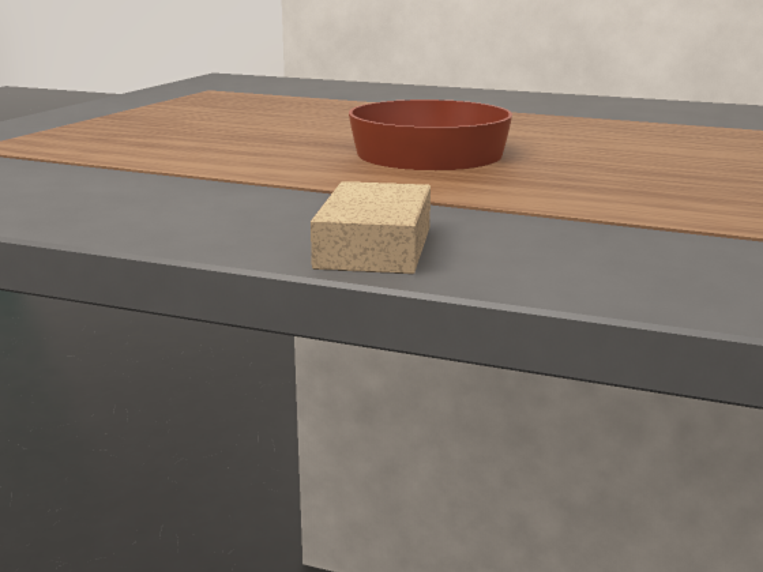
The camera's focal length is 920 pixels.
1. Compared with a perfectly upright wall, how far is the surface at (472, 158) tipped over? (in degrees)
Around 13°
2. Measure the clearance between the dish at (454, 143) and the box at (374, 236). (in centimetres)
Around 11.4 centimeters
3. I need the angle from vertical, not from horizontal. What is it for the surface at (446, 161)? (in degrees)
Around 13°
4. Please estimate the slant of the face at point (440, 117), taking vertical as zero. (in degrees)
Around 11°
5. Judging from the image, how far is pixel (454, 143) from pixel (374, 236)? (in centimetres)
Around 19.1 centimeters
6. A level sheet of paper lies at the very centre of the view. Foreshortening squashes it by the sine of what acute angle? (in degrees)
Around 20°
